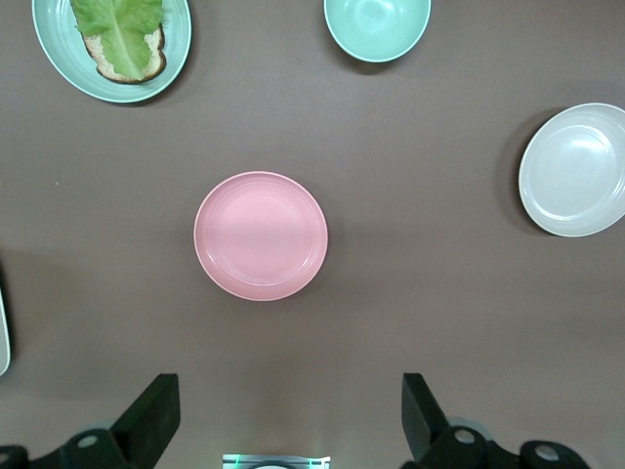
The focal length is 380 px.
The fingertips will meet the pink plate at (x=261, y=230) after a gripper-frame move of 2.9 in to the left, 1.5 in up and 16.6 in forward.
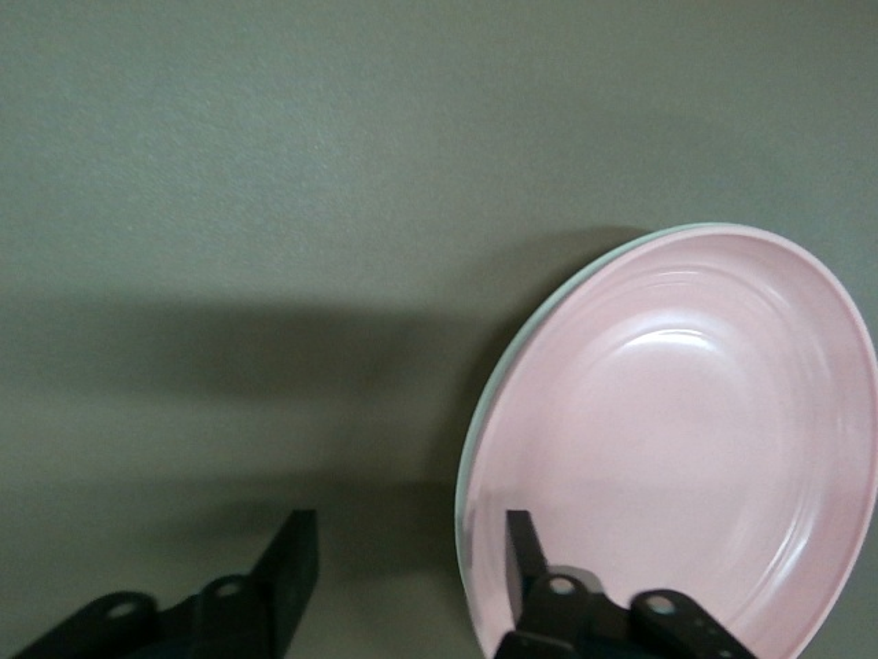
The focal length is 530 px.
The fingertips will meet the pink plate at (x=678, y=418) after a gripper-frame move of 4.2 in to the right, 0.9 in up and 2.2 in forward.
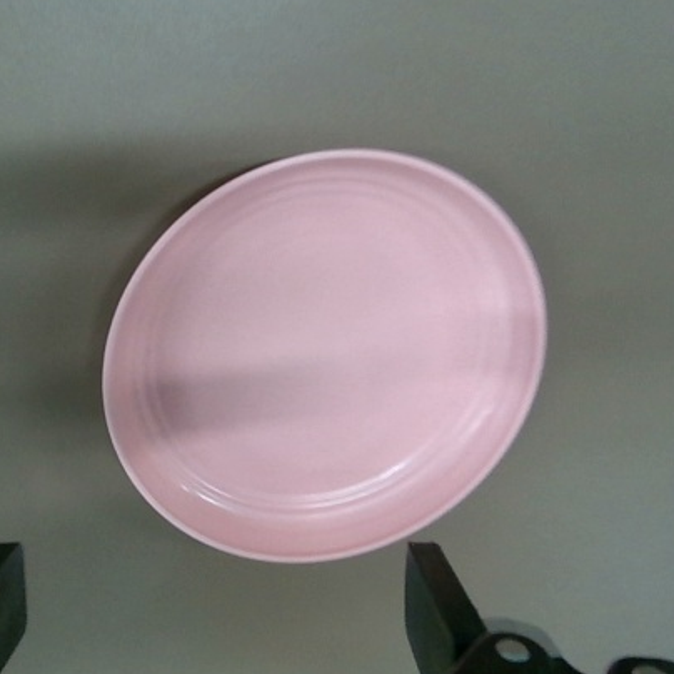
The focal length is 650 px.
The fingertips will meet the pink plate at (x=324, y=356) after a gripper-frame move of 1.6 in to the right, 1.2 in up and 5.4 in forward.
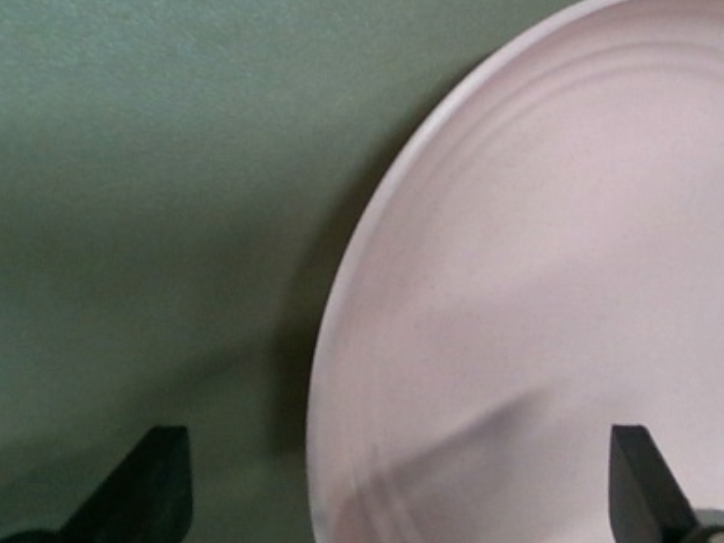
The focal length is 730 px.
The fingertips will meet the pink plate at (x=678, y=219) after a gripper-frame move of 2.9 in to the right, 1.8 in up and 1.4 in forward.
